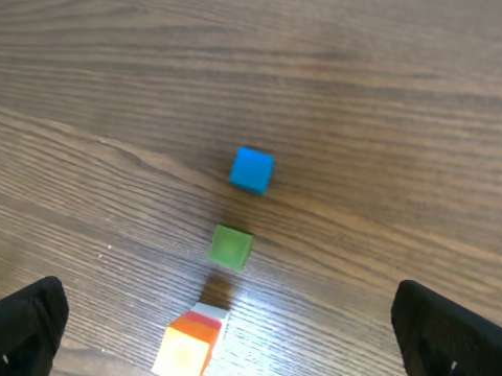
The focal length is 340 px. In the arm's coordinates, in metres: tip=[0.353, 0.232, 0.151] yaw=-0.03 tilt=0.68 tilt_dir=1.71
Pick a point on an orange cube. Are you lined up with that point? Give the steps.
Orange cube: pixel (196, 333)
Going straight down, the gripper lands at: (257, 269)
Gap right in the image ≈ -0.031 m
Gap up in the image ≈ -0.034 m
Image right, in the arm's axes = (cos(yaw), sin(yaw)) = (cos(-0.03), sin(-0.03)) = (1.000, -0.030)
Image up, in the arm's axes = (-sin(yaw), cos(yaw)) = (0.030, 1.000)
Move = gap right * image right + gap up * image up = -0.031 * (1.000, -0.030) + (-0.034) * (0.030, 1.000) = (-0.032, -0.033) m
Goal = tip + move = (0.353, 0.232) + (-0.032, -0.033) = (0.321, 0.199) m
Distance to move = sqrt((-0.032)^2 + (-0.033)^2) = 0.046 m
Lined up (within 0.02 m)? 0.046 >= 0.02, so no
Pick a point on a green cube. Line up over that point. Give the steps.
Green cube: pixel (231, 248)
Going straight down, the gripper lands at: (257, 269)
Gap right in the image ≈ -0.017 m
Gap up in the image ≈ 0.015 m
Image right, in the arm's axes = (cos(yaw), sin(yaw)) = (cos(-0.03), sin(-0.03)) = (1.000, -0.030)
Image up, in the arm's axes = (-sin(yaw), cos(yaw)) = (0.030, 1.000)
Move = gap right * image right + gap up * image up = -0.017 * (1.000, -0.030) + 0.015 * (0.030, 1.000) = (-0.017, 0.016) m
Goal = tip + move = (0.353, 0.232) + (-0.017, 0.016) = (0.336, 0.248) m
Distance to move = sqrt((-0.017)^2 + 0.016^2) = 0.023 m
Already lined up (within 0.02 m)? 0.023 >= 0.02, so no
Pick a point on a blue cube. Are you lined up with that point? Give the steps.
Blue cube: pixel (251, 170)
Going straight down, the gripper lands at: (257, 269)
Gap right in the image ≈ -0.004 m
Gap up in the image ≈ 0.070 m
Image right, in the arm's axes = (cos(yaw), sin(yaw)) = (cos(-0.03), sin(-0.03)) = (1.000, -0.030)
Image up, in the arm's axes = (-sin(yaw), cos(yaw)) = (0.030, 1.000)
Move = gap right * image right + gap up * image up = -0.004 * (1.000, -0.030) + 0.070 * (0.030, 1.000) = (-0.002, 0.070) m
Goal = tip + move = (0.353, 0.232) + (-0.002, 0.070) = (0.351, 0.302) m
Distance to move = sqrt((-0.002)^2 + 0.070^2) = 0.070 m
Lined up (within 0.02 m)? 0.070 >= 0.02, so no
